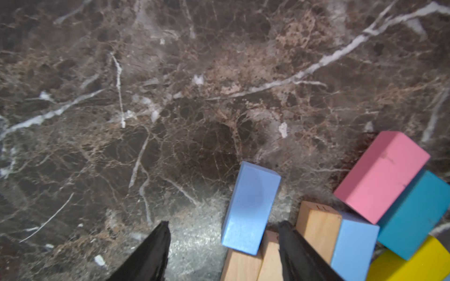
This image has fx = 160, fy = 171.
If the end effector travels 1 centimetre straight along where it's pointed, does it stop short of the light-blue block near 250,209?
Yes.

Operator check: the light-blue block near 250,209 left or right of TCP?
Right.

